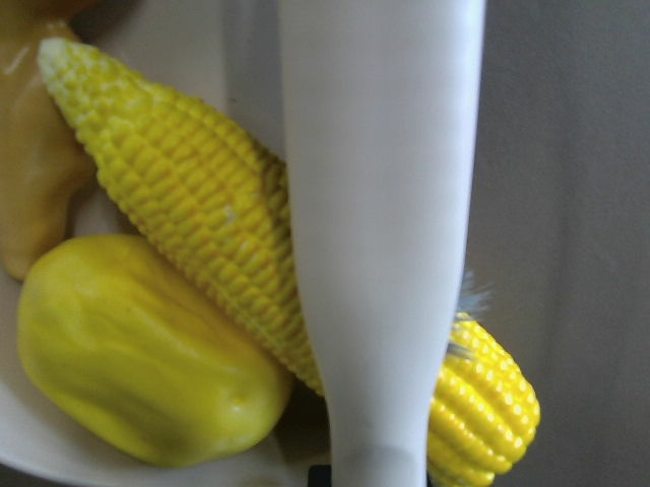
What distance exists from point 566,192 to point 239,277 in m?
0.12

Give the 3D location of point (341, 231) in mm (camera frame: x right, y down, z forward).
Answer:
(3, -2, 103)

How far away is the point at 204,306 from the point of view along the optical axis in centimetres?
13.7

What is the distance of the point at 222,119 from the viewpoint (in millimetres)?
131

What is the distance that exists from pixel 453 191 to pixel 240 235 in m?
0.05

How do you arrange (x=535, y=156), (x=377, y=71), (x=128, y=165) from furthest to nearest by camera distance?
(x=535, y=156)
(x=128, y=165)
(x=377, y=71)

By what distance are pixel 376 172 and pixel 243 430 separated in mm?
88

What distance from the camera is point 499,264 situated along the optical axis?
17.5 cm

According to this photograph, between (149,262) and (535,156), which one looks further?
(535,156)

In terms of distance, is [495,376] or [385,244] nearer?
[385,244]

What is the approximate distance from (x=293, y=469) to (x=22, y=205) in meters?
0.12

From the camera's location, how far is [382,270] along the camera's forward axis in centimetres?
10.2

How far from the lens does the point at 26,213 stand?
14.6 cm

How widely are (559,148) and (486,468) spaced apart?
0.353ft

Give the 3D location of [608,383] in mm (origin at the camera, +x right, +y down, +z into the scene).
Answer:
(111, 55, 184)

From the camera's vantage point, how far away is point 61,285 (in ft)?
0.43

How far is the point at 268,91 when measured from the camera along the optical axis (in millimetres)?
161

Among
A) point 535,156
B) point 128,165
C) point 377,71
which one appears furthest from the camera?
point 535,156

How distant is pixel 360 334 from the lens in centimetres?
10.5

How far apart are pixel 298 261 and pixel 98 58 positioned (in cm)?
8.0

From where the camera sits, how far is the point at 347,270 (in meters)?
0.10

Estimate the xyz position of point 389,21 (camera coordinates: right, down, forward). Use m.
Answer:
(0.012, -0.043, 0.092)
